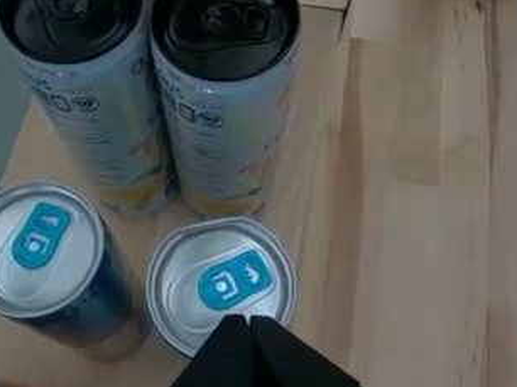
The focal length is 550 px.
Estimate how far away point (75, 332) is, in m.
0.222
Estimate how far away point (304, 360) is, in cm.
8.3
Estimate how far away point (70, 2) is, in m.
0.205
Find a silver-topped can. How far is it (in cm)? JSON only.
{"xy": [48, 272], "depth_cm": 19.5}
